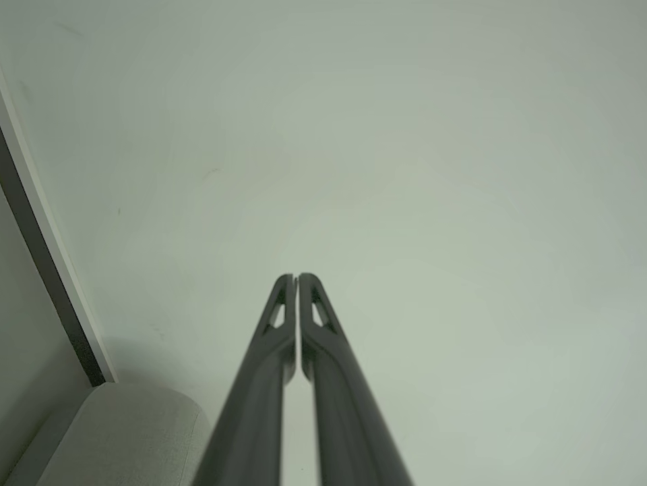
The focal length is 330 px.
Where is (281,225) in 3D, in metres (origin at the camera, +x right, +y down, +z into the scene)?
(-0.078, -0.032, 0.606)

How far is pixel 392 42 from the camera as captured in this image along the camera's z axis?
1.607ft

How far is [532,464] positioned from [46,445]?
51.13 inches

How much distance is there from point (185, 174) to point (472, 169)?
490mm

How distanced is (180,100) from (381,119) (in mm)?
313

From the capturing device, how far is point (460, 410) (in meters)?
0.893

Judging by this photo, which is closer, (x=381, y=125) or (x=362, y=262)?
(x=381, y=125)

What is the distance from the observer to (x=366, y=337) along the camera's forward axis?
752mm

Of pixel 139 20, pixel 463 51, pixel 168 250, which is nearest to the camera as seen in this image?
pixel 139 20

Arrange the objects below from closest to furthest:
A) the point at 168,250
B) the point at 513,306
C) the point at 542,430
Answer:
the point at 168,250, the point at 513,306, the point at 542,430

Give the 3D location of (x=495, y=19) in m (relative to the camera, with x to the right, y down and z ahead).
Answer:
(0.244, -0.316, 0.491)

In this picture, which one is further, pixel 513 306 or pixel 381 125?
pixel 513 306

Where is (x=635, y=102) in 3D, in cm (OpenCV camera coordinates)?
(50.1, -22.5, 56.0)

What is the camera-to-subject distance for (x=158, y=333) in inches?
27.59

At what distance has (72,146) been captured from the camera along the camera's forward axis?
19.78 inches

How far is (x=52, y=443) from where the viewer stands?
1.688 ft

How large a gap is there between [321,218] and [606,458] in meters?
1.231

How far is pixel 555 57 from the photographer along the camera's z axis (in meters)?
0.521

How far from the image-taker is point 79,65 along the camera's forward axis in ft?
1.483

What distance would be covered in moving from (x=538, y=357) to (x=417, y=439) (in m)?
0.403

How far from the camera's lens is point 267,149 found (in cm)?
54.0

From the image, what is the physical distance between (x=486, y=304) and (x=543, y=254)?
0.476 feet
